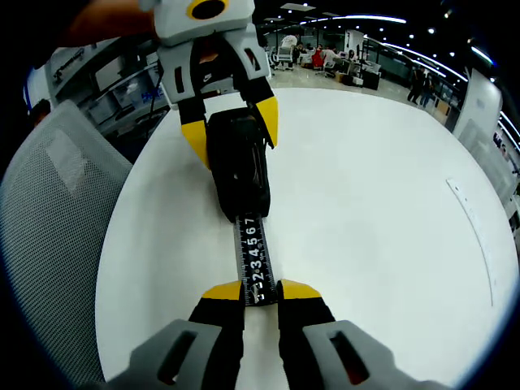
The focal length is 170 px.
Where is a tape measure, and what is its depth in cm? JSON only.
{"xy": [258, 282], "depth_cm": 11.3}
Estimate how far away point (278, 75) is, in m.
3.290
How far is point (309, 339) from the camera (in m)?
0.049
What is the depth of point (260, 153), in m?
0.129
